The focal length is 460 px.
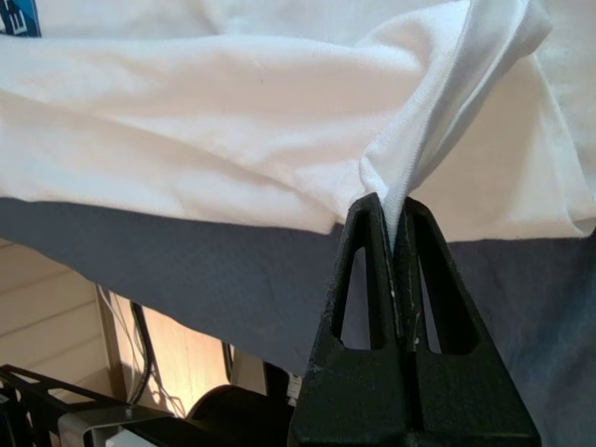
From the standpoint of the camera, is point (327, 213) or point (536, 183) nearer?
point (536, 183)

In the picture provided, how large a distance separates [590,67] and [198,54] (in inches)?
6.39

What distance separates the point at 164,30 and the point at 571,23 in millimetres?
200

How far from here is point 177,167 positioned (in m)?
0.254

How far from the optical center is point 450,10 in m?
0.118

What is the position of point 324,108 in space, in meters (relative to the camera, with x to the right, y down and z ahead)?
(0.011, -0.043, 0.170)

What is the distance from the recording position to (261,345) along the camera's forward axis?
0.278 metres

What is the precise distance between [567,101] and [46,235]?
430mm

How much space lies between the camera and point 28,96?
12.77 inches

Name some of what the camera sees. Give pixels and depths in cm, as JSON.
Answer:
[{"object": "garment", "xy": [209, 109], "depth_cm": 22.1}, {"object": "hem", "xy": [396, 195], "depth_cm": 11.7}]

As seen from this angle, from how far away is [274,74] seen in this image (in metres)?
0.180

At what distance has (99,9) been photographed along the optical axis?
0.924 feet

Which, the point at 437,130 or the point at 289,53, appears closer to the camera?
the point at 437,130

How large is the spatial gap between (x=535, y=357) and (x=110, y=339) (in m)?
1.792

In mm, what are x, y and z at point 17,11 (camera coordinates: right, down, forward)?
(-192, -147, 336)

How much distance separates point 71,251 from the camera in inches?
16.23

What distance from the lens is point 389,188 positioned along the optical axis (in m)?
0.119
